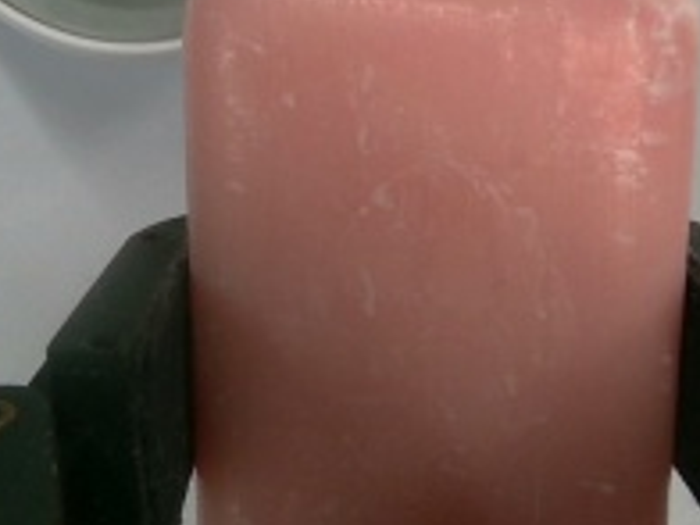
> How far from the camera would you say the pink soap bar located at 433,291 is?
approximately 76 mm
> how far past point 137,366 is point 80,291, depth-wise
approximately 105 mm
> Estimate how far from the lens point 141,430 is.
approximately 68 mm
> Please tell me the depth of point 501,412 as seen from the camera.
approximately 78 mm
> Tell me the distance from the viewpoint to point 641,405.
approximately 78 mm
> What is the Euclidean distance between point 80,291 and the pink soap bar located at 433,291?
approximately 118 mm
